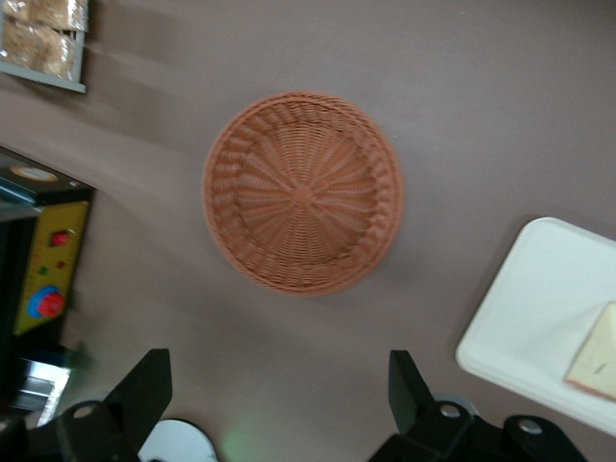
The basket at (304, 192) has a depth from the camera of 22.6 inches.
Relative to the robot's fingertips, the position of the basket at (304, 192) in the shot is higher.
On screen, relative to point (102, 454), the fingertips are higher.
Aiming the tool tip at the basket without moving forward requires 0.2 inches right and 1.9 inches up.
